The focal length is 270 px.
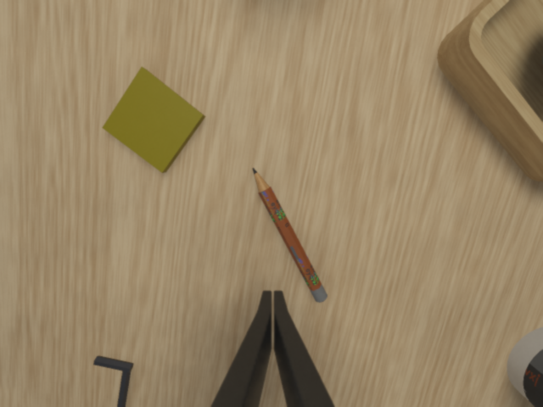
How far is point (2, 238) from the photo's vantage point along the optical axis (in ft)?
0.688

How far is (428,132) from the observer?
190mm

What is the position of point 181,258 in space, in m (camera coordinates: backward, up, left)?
(-0.210, -0.043, 0.070)

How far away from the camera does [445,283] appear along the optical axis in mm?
210

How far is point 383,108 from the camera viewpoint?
18.8 cm

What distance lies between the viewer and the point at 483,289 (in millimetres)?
210

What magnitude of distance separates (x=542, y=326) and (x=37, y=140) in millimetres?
412

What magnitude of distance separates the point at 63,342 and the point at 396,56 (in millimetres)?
338

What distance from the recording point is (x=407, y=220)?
201 mm

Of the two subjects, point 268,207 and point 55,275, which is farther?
point 55,275

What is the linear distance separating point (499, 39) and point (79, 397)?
0.423 meters

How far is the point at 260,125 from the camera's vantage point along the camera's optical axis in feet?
0.628

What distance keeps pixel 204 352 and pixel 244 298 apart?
2.38 inches

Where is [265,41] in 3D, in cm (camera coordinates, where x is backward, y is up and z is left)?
(-18.2, 10.9, 0.4)

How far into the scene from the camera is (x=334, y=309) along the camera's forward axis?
21.5cm

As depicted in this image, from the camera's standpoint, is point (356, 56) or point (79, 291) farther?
point (79, 291)

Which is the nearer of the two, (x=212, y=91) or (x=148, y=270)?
(x=212, y=91)
